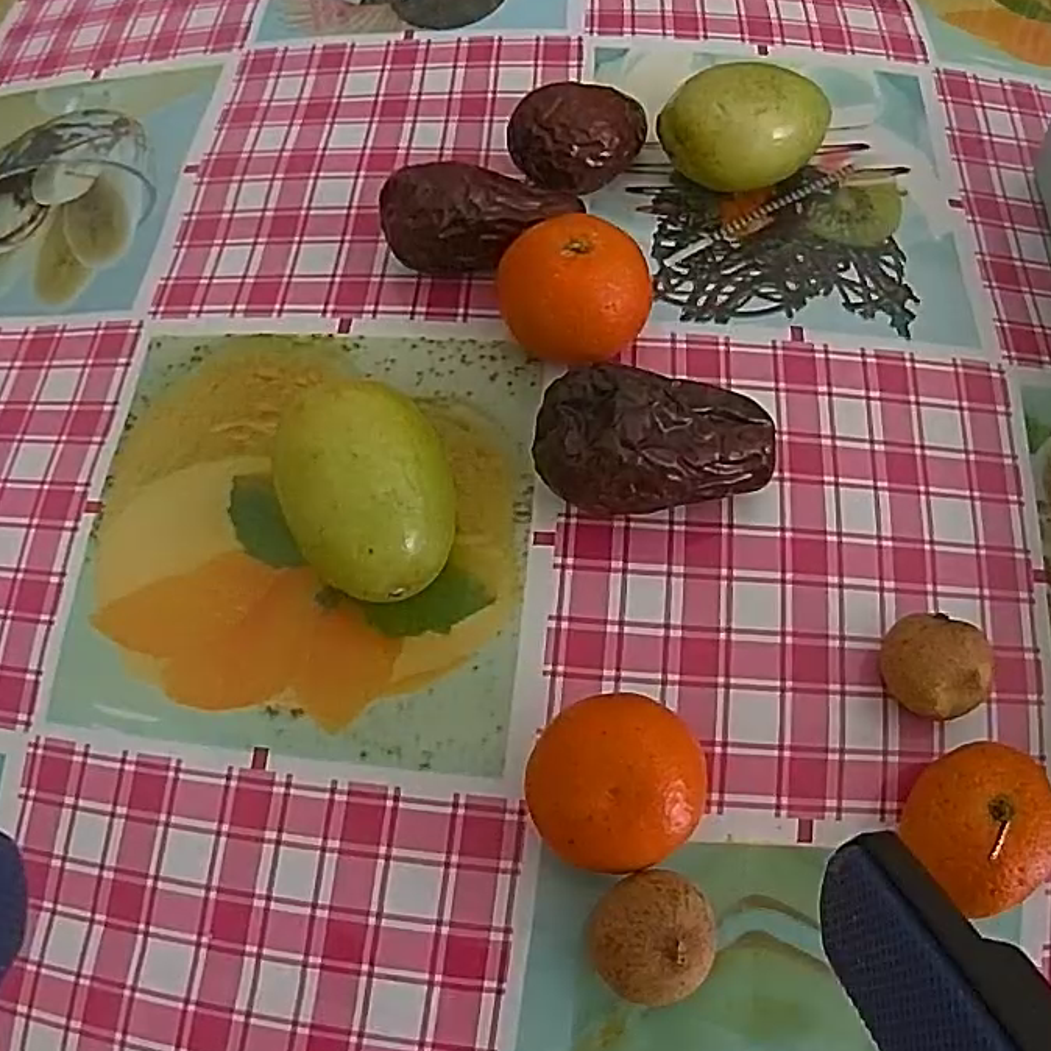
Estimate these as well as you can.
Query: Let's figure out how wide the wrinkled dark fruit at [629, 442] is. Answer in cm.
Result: About 2.8 cm across.
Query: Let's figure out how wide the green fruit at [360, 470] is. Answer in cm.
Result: About 3.4 cm across.
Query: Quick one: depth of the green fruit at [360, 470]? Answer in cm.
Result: Depth: 18.8 cm.
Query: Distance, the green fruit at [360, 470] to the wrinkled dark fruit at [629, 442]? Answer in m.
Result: About 0.053 m apart.
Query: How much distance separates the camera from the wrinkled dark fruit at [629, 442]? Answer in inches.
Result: Maybe 7.3 in.
